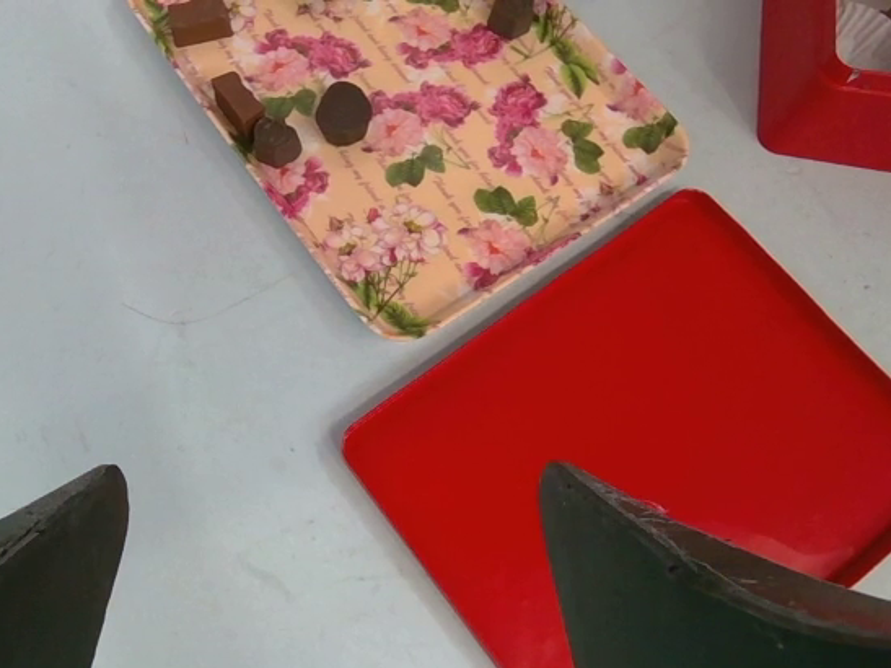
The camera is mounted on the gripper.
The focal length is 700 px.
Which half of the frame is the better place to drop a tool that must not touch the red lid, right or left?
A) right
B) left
B)

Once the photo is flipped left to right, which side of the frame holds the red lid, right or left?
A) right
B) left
B)

